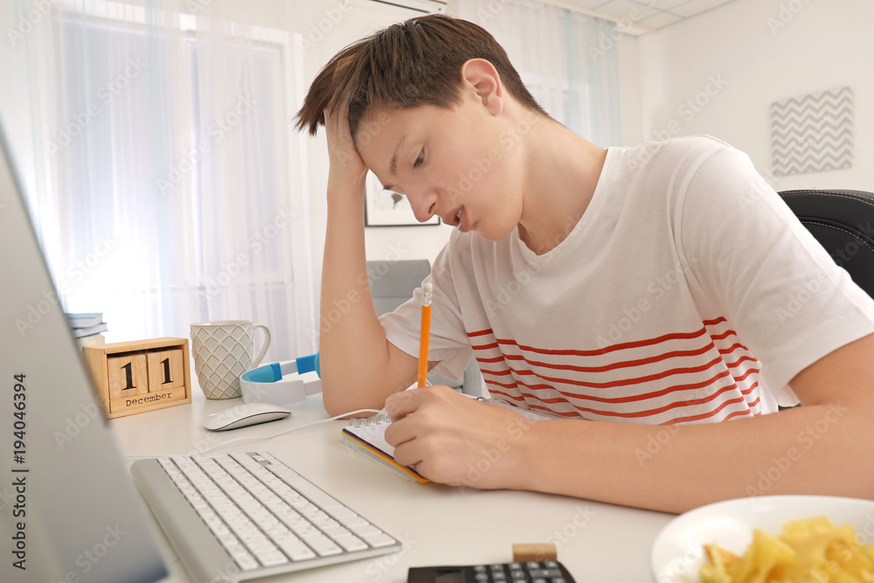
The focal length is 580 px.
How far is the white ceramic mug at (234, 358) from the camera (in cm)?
115.8
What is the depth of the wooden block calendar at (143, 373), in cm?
108.0
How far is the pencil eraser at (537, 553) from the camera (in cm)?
41.4
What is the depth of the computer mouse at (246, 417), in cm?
92.1
